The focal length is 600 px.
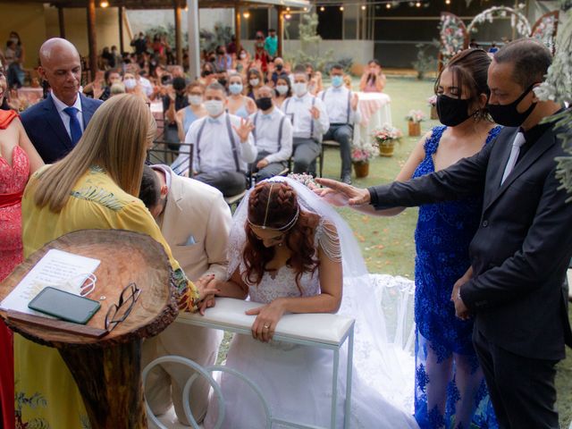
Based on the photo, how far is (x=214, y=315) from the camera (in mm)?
2438

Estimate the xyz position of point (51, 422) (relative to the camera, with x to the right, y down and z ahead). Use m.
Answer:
(-0.83, 0.74, 2.14)

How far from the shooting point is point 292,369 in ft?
8.82

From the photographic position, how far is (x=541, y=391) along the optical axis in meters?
2.17

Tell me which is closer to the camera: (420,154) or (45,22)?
(420,154)

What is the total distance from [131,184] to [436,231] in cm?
142

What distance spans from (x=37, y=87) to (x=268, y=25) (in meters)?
21.5

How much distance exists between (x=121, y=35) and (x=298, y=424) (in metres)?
21.3

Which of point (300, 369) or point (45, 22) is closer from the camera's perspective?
point (300, 369)

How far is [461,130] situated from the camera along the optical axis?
9.14 ft

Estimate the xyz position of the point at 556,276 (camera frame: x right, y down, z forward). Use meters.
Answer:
(0.95, 0.22, 2.13)

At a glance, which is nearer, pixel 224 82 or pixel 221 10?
pixel 224 82

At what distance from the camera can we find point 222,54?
18891 mm

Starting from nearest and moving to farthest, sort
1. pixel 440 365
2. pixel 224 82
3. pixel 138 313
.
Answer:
pixel 138 313, pixel 440 365, pixel 224 82

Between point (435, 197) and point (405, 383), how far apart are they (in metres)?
1.32

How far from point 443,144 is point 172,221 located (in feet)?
4.35

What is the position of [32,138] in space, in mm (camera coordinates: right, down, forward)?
(-1390, -414, 3311)

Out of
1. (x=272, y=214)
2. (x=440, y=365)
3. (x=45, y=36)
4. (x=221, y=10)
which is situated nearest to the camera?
(x=272, y=214)

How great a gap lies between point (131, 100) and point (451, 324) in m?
1.75

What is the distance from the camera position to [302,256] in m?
2.65

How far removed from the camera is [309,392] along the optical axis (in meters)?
2.67

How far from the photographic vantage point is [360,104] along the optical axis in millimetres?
11406

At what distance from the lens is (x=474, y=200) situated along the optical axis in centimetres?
269
